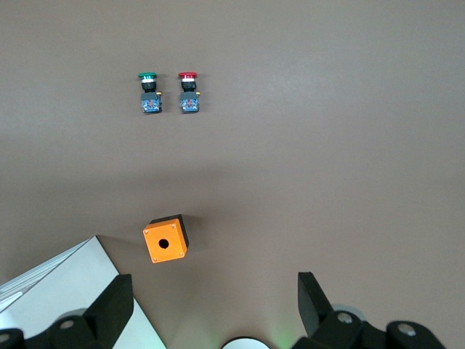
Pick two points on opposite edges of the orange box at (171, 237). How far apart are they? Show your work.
Real size: about 8.6 cm
Opposite edges: (147, 244), (186, 233)
Size in pixels = sqrt((186 - 147)^2 + (244 - 233)^2) = 41 px
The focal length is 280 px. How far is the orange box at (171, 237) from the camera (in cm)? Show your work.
Distance = focal length * real size / size in pixels = 280 * 8.6 / 41 = 58.7 cm
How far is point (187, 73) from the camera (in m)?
0.565
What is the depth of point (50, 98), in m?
0.605
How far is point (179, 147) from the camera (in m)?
0.623
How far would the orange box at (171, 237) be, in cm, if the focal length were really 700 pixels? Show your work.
Distance = focal length * real size / size in pixels = 700 * 8.6 / 41 = 146.8 cm
